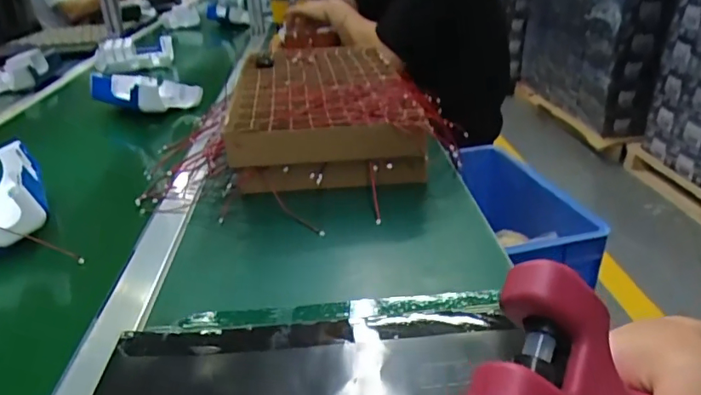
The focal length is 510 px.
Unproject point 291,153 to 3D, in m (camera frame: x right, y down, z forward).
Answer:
(-0.071, -0.053, 0.615)

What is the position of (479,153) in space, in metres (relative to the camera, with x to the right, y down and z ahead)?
(0.304, -0.103, 1.208)

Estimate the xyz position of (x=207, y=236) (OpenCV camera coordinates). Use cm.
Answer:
(-16.4, 4.4, 58.6)

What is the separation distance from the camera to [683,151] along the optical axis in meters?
1.950

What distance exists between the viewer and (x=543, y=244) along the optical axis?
0.834 metres

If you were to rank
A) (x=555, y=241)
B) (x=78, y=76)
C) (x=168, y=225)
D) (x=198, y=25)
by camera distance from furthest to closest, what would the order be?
1. (x=198, y=25)
2. (x=78, y=76)
3. (x=555, y=241)
4. (x=168, y=225)

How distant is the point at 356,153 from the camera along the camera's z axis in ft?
2.069

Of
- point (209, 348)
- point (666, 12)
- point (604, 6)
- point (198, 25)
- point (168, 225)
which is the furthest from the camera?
point (604, 6)

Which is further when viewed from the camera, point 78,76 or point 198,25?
point 198,25

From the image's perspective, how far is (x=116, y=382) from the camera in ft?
1.287

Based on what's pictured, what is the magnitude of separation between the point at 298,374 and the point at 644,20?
2.343 metres

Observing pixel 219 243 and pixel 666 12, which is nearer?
pixel 219 243

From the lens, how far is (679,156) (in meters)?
1.961

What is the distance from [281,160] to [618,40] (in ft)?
6.836

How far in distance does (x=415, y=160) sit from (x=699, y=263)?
1.523 metres

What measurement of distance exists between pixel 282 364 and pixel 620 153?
8.168 ft

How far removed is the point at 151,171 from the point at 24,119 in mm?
690

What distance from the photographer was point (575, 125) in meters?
2.543

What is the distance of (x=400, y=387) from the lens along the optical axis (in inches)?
14.93

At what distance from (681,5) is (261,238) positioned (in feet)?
6.788

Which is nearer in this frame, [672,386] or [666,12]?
[672,386]

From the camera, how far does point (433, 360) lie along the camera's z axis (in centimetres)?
40.2

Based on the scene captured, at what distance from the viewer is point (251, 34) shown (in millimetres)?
1769
